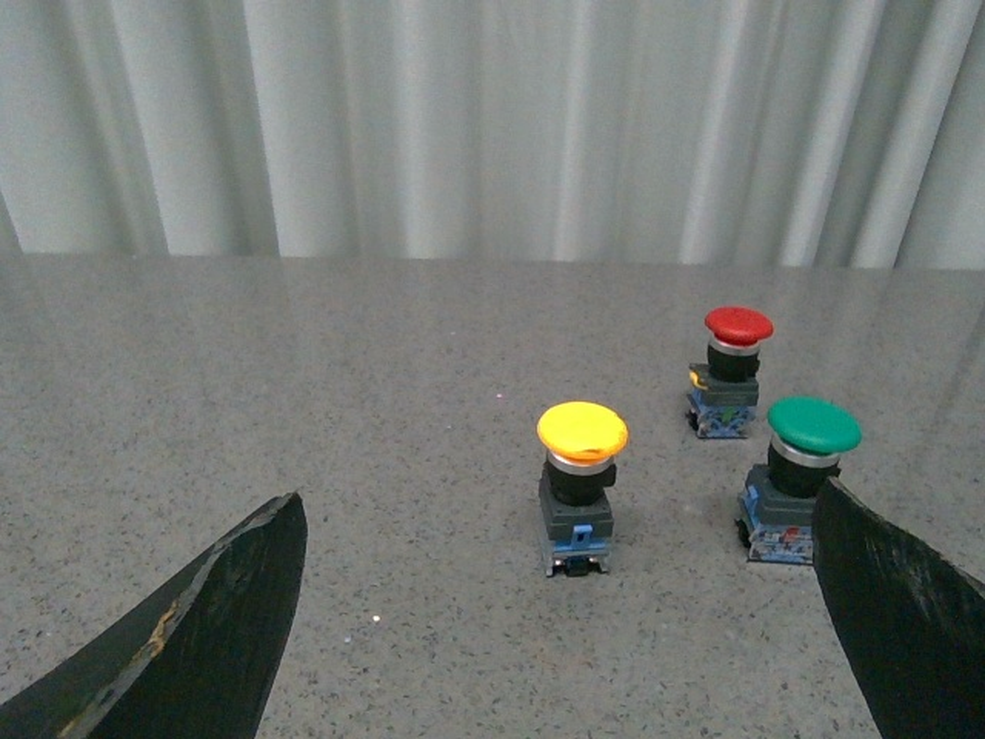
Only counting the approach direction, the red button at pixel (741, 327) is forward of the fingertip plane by 244 millimeters.
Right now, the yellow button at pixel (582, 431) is 162 millimeters from the gripper tips.
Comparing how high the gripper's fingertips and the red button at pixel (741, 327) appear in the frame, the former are lower.
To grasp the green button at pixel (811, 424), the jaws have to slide right.
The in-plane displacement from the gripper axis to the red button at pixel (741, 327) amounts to 136 millimeters right and 82 millimeters down.
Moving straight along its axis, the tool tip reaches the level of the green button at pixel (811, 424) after 142 millimeters.
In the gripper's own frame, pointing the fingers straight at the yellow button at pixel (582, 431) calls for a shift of 30 millimeters right and 80 millimeters down.
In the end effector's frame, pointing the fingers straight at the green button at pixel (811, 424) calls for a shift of 130 millimeters right and 80 millimeters down.
